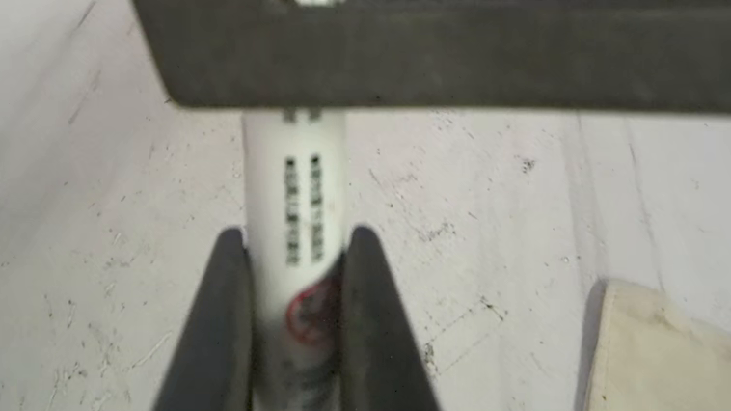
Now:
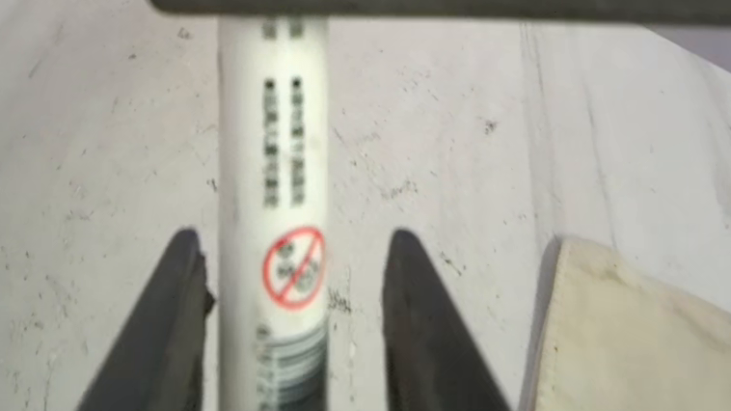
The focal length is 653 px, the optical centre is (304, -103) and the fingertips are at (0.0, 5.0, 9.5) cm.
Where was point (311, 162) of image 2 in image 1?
[329, 226]
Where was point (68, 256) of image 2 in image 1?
[110, 303]
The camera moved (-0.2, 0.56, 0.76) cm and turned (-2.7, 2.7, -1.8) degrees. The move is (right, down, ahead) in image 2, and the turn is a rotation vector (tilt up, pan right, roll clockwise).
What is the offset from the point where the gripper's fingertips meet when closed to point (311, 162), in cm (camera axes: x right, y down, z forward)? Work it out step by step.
In image 1: (329, 226)
Lens distortion: small, but non-square pixels can throw off triangulation
Depth by eye ≈ 7.8 cm
Right of the camera ≈ 0.1 cm
Down from the camera ≈ 3.0 cm
Offset = (right, down, depth) - fingertips = (0.1, 3.0, 7.8) - (0.0, 5.0, 9.5) = (0.1, -2.0, -1.7) cm
If I closed now, would that point be between the fingertips? no
